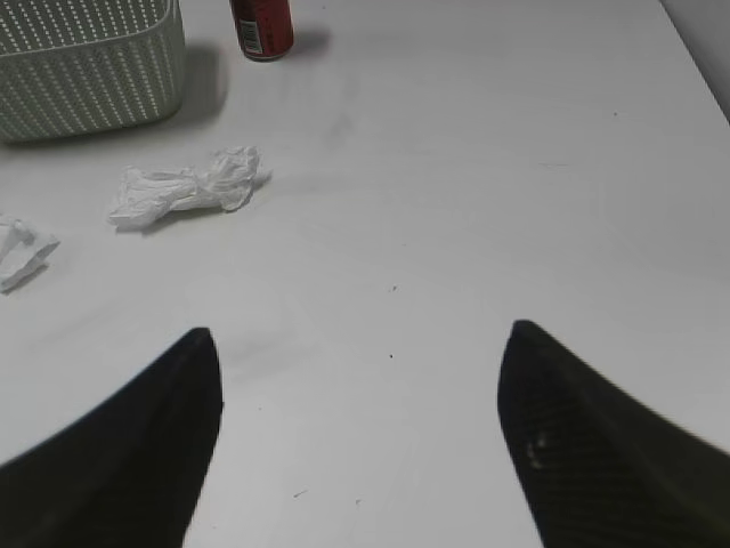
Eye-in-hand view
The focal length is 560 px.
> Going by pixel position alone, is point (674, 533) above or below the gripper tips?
In the photo, point (674, 533) is below the gripper tips.
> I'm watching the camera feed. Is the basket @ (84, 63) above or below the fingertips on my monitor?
In the picture, the basket @ (84, 63) is above the fingertips.
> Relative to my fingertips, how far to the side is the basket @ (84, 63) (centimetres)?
Approximately 20.3 cm left.
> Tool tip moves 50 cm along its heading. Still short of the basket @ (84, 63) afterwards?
no
